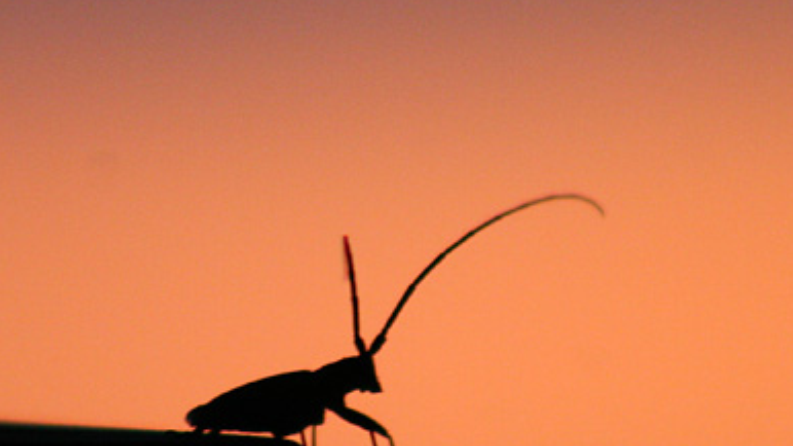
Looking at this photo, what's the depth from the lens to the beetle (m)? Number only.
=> 0.179
